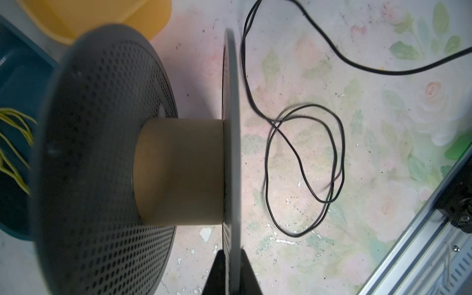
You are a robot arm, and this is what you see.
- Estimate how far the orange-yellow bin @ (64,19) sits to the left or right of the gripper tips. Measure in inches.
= left 9.0
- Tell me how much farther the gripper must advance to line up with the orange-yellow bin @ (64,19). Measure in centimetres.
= 23.7
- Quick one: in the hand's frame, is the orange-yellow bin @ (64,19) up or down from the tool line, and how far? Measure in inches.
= up 6.0
